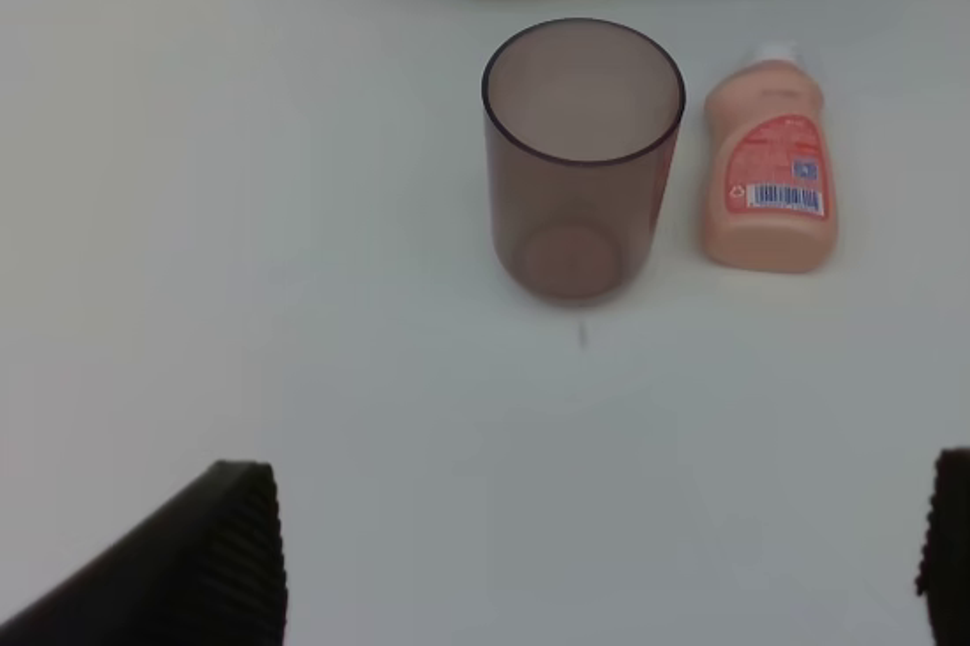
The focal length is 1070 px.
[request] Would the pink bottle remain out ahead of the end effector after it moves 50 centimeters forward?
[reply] no
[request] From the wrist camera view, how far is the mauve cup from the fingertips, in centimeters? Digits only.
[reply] 26.4
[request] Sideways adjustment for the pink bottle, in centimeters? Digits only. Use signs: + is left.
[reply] -7.5
